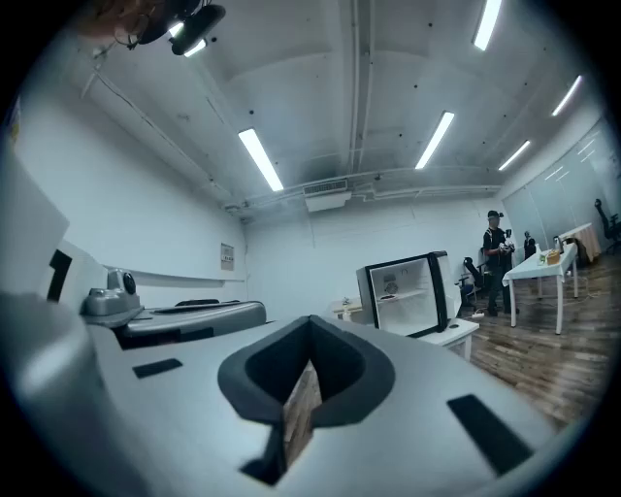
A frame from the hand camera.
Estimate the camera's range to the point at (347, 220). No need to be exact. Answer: The camera is separated from the point at (347, 220) by 330 cm.
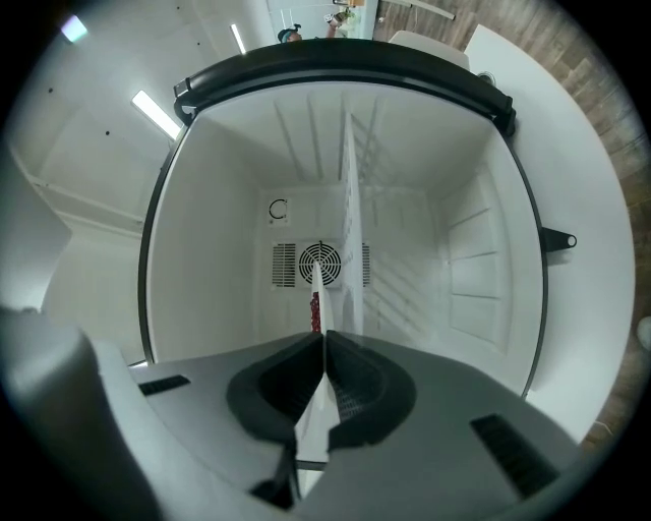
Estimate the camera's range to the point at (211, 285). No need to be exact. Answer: The camera is separated from the point at (211, 285) by 18 cm.
